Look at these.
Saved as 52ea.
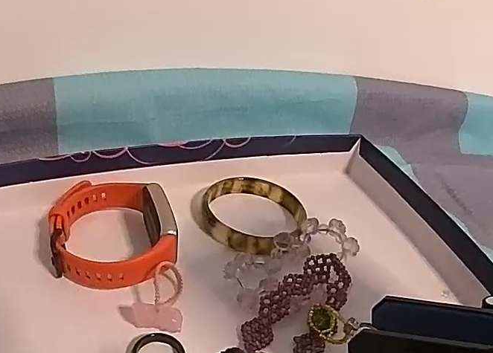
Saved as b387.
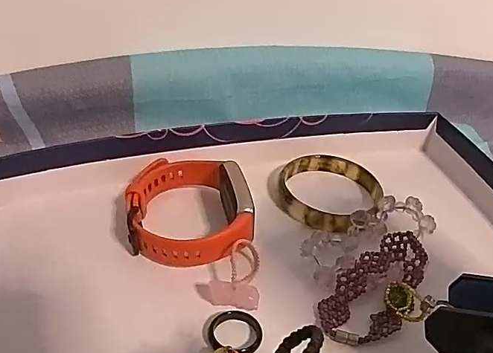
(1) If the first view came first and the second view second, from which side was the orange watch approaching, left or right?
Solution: left
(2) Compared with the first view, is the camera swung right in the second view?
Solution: no
